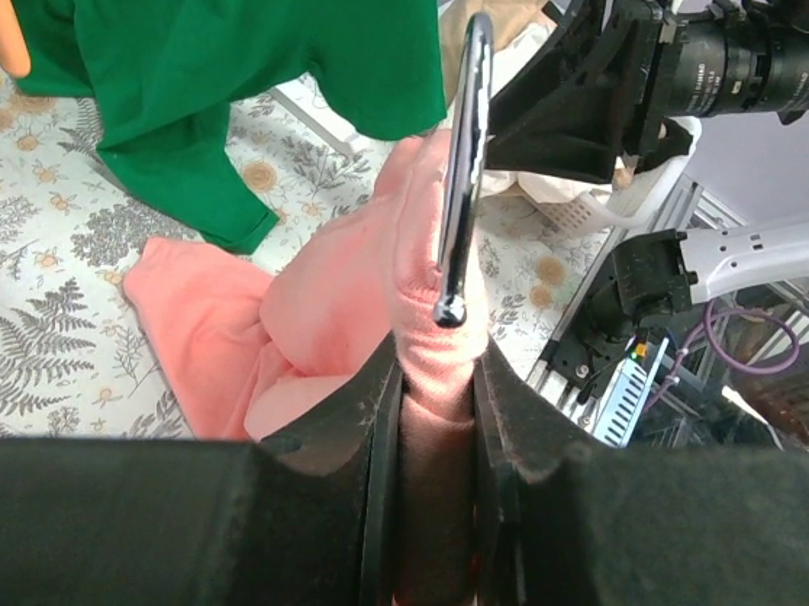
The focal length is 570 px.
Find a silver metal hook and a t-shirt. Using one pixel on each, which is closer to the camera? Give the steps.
Silver metal hook: pixel (474, 90), depth ~ 9.5 cm
T-shirt: pixel (164, 15), depth ~ 47.4 cm
Depths: 9.5 < 47.4
Answer: silver metal hook
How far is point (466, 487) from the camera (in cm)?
10.3
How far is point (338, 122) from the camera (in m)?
0.668
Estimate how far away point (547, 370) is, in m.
0.626
